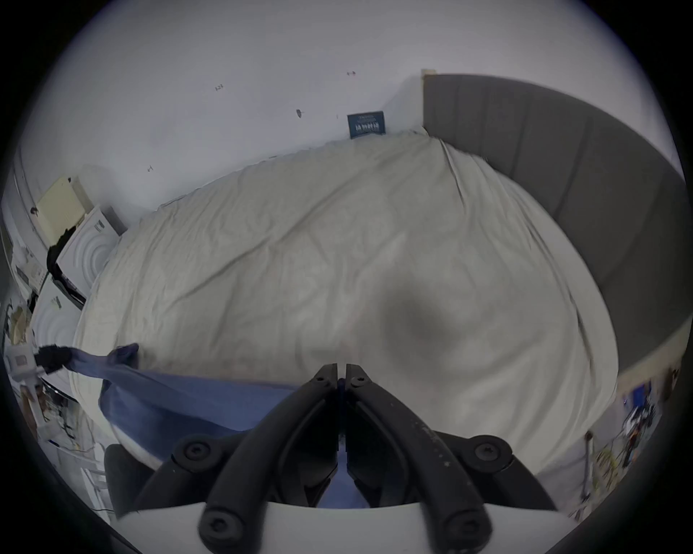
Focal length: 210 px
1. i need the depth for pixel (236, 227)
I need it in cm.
about 44.7 cm
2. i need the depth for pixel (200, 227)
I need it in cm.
about 49.9 cm
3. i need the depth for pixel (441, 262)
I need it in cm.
about 28.7 cm
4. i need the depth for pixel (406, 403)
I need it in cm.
about 18.8 cm
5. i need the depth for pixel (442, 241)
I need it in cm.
about 30.9 cm
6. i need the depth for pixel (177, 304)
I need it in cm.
about 32.9 cm
